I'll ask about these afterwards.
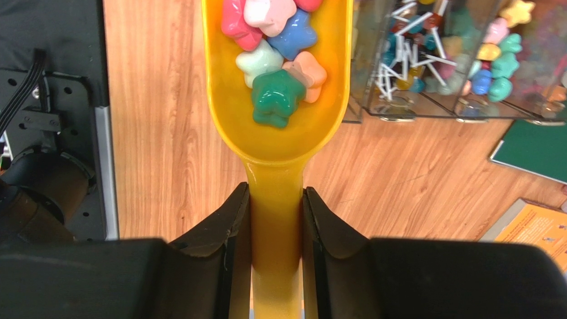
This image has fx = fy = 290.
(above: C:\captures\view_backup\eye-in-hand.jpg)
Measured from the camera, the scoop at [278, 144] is 10.8 centimetres away.
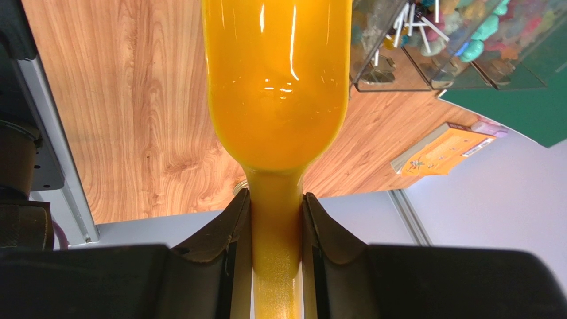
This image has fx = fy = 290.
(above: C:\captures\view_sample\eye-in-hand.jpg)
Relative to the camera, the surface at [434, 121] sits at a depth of 47.0 centimetres.
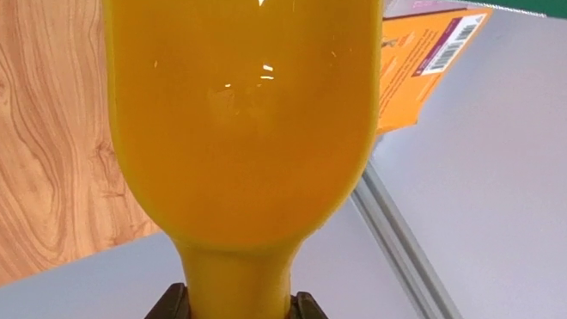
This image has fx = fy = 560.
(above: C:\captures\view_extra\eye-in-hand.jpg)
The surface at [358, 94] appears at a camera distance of 10.6 centimetres.
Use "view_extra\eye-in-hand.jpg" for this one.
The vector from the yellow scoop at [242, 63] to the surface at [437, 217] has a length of 53.2 centimetres.
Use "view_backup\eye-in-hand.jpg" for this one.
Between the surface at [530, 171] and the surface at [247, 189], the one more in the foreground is the surface at [247, 189].
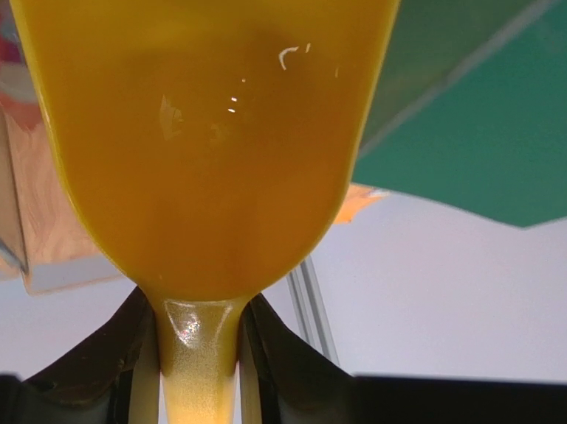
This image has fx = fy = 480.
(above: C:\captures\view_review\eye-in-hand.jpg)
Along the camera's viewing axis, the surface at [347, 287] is 61.7 centimetres out.
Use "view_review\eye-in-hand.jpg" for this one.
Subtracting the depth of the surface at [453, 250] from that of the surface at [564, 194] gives -16.7 centimetres.
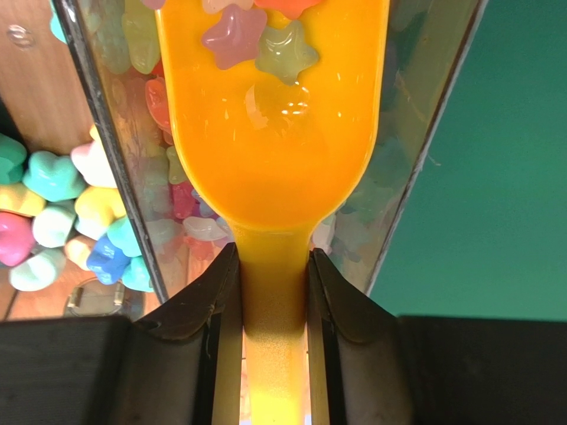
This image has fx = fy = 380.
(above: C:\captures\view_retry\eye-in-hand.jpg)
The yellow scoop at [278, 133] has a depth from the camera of 10.5 centimetres.
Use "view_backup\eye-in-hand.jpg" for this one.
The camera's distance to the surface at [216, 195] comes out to 34.0 centimetres.
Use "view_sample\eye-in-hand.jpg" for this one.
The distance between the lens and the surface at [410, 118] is 43.7 centimetres.
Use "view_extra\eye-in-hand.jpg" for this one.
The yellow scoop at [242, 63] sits 10.2 centimetres from the camera.
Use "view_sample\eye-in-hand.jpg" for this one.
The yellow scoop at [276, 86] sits 10.1 centimetres from the camera.
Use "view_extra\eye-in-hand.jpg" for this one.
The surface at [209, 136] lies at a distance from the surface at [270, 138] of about 1.1 centimetres.
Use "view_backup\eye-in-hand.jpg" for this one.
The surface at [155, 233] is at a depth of 35.6 centimetres.
